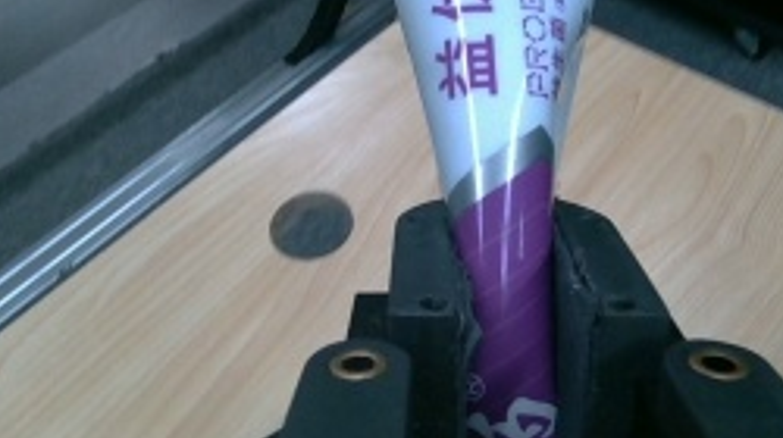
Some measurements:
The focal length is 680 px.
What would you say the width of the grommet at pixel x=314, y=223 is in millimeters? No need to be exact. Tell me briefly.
About 49 millimeters, judging by the image.
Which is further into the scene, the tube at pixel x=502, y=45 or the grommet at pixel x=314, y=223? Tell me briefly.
That would be the grommet.
